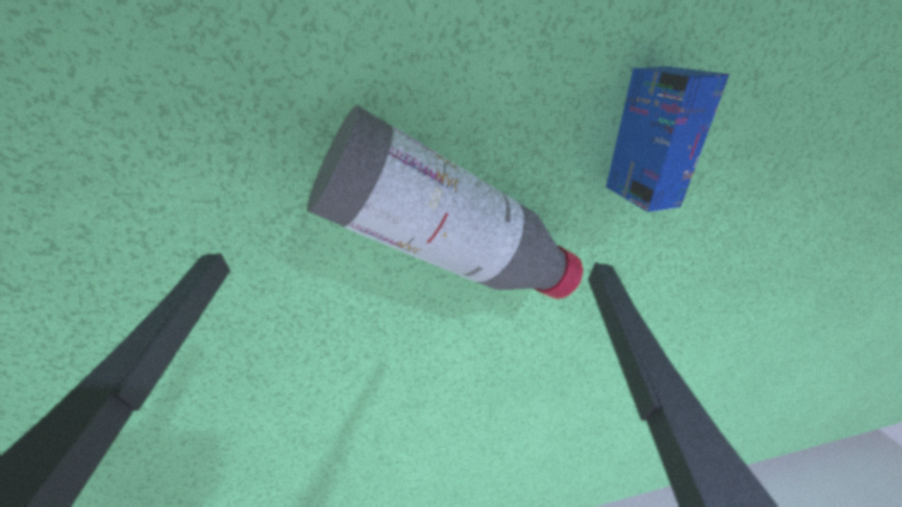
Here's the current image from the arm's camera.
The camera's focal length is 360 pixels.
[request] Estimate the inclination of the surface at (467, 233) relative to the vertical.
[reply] Approximately 79°
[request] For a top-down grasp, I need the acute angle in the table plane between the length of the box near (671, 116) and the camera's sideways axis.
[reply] Approximately 89°
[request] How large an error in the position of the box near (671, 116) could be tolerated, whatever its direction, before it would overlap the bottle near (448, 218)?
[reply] Approximately 4.1 cm
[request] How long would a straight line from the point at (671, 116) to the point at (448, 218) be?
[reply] Approximately 11.6 cm
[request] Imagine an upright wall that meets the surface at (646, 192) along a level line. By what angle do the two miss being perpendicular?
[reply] Approximately 89°
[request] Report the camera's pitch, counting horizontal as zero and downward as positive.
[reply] Approximately 54°
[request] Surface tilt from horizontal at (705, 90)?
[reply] Approximately 0°
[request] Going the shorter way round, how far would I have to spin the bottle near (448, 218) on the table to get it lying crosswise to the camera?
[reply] Approximately 34°
